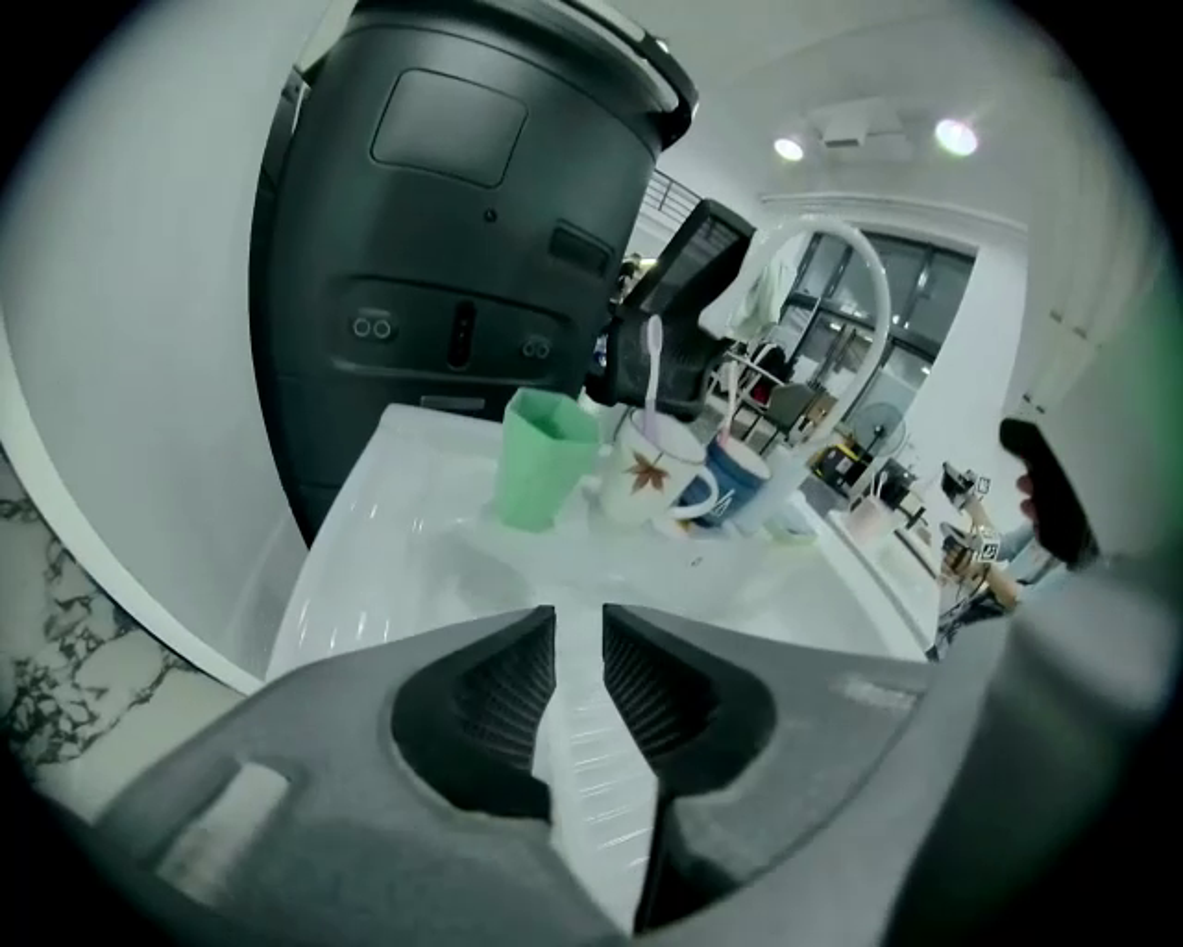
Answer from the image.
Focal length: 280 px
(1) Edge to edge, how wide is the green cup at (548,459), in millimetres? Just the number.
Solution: 61
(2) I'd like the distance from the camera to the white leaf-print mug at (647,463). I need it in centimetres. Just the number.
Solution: 21.3
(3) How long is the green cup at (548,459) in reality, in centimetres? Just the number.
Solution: 10.6
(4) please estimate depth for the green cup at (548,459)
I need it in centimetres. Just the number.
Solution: 16.7
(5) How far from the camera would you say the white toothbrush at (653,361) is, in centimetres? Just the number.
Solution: 24.1
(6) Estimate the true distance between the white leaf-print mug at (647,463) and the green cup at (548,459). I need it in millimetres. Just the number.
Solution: 85
